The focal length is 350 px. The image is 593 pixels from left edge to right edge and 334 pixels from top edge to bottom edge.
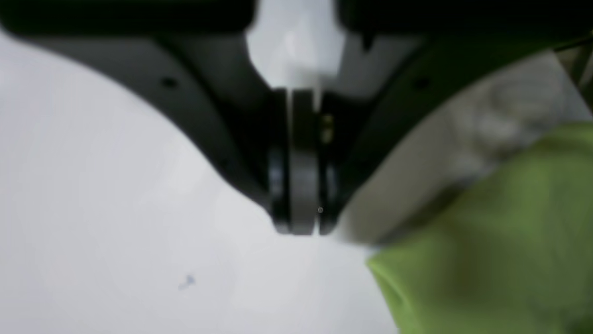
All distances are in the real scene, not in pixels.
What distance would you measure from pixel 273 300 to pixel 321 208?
0.286 ft

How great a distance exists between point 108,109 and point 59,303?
73 mm

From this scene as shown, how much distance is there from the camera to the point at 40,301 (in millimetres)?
124

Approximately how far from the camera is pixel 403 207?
0.21 m

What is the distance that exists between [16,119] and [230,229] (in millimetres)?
86

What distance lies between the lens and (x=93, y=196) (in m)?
0.13

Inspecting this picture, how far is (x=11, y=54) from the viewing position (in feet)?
0.40

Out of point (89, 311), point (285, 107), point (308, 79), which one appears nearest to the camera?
point (285, 107)

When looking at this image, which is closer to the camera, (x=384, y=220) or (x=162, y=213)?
(x=162, y=213)

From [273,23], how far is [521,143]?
20.3cm

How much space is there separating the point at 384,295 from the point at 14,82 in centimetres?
18.9

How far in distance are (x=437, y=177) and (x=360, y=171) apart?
15.7 cm

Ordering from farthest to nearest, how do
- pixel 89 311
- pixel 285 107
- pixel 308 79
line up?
pixel 308 79
pixel 89 311
pixel 285 107

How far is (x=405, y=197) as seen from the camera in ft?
0.69

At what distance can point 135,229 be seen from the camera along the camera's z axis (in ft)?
0.46

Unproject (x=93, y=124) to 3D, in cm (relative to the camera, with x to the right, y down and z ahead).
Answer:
(-7.5, -1.5, 13.3)

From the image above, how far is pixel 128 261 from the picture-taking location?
13.7 cm

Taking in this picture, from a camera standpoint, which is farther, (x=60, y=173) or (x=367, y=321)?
(x=367, y=321)

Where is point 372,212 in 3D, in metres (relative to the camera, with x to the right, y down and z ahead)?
(0.042, 0.025, 0.196)

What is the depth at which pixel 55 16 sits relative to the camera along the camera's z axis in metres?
0.04

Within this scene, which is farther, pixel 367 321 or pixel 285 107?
pixel 367 321

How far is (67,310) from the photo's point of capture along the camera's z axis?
12.7 cm

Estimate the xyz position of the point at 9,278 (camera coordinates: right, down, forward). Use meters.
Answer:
(-0.097, 0.038, 0.120)
